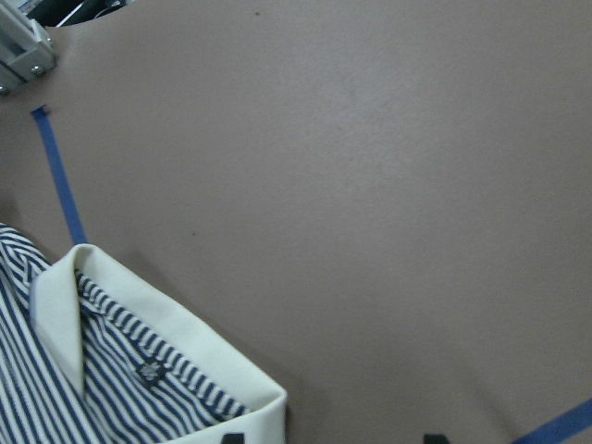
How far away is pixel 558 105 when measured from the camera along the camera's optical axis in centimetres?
25.4

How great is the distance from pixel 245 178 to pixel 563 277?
0.191 metres

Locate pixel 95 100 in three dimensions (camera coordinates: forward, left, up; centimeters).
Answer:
(32.5, 15.3, 9.2)

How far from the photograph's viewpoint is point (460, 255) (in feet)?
0.777

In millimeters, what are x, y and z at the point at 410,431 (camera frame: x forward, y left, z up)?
(214, -57, -106)

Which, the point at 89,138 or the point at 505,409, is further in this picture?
the point at 89,138

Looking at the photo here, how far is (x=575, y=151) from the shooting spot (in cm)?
24.3

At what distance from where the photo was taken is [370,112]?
0.907 ft

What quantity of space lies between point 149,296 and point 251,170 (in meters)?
0.100

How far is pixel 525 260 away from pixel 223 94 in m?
0.220

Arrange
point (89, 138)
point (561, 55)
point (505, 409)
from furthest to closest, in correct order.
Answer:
point (89, 138), point (561, 55), point (505, 409)

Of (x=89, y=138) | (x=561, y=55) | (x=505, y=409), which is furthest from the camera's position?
(x=89, y=138)

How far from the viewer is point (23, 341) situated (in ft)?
0.844

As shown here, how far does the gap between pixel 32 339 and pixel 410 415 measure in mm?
221

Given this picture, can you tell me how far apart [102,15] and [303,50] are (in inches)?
7.72

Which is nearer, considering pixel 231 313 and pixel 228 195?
pixel 231 313

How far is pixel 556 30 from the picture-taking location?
0.884 ft

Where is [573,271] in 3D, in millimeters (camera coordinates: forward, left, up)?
(223, -145, -27)

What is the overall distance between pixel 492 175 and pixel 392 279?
0.085m

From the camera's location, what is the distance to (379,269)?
0.243 metres

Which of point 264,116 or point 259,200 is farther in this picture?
point 264,116

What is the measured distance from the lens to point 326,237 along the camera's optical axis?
0.836 ft

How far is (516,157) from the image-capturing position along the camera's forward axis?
0.815ft
